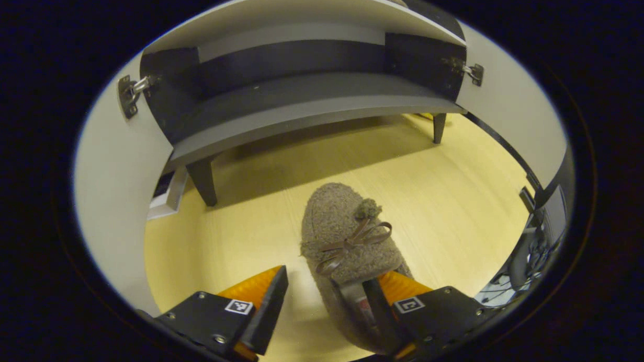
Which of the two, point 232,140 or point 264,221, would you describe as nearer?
point 232,140

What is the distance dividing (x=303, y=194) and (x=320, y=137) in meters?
0.15

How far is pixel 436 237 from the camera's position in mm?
167

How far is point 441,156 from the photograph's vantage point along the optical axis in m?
0.28

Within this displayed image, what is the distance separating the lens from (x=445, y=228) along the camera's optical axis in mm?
174

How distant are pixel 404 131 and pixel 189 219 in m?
0.46

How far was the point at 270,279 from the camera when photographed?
10.8cm

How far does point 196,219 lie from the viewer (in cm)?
19.6

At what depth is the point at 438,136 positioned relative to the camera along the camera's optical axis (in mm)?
293

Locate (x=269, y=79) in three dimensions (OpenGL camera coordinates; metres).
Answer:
(-0.116, 0.262, -0.299)

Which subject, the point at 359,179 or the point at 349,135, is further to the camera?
the point at 349,135

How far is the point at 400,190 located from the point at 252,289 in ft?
0.73

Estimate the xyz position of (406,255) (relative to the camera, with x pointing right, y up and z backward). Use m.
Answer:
(0.099, -0.097, -0.157)

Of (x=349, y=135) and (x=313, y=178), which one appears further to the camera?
(x=349, y=135)

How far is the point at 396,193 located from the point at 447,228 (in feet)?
0.32

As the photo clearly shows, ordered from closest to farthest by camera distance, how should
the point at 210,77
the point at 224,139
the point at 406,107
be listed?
the point at 224,139
the point at 406,107
the point at 210,77

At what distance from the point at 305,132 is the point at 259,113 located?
167 mm

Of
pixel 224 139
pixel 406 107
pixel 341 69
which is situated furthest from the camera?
pixel 341 69

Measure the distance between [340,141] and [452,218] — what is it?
244 millimetres

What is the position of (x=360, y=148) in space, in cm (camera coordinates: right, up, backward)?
(7.0, 6.7, -29.0)

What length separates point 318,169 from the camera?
0.842 ft

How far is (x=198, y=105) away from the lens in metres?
0.24

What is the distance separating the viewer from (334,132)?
324mm
